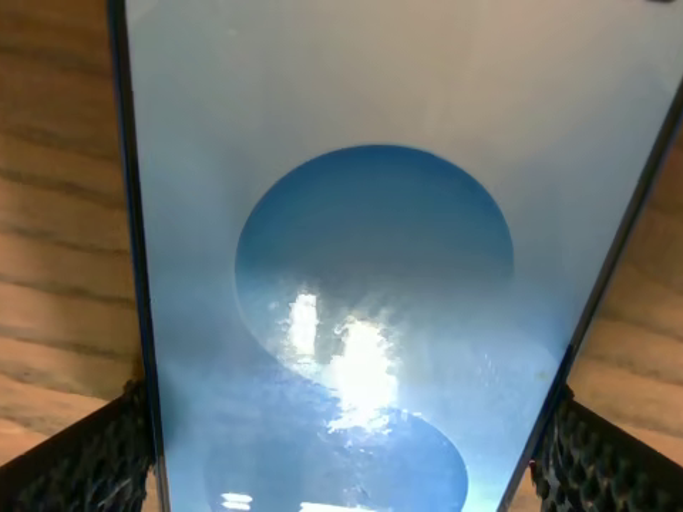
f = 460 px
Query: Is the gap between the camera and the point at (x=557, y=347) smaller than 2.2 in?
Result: No.
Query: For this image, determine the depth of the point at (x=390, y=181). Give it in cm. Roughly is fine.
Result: The camera is 7 cm from the point at (x=390, y=181).
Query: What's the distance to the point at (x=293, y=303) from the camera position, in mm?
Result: Close to 76 mm.
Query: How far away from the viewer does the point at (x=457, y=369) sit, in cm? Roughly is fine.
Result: Its depth is about 8 cm.
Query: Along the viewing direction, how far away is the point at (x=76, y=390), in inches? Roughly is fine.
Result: Roughly 4 in.
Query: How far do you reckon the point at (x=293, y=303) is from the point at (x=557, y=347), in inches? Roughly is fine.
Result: Approximately 2 in.
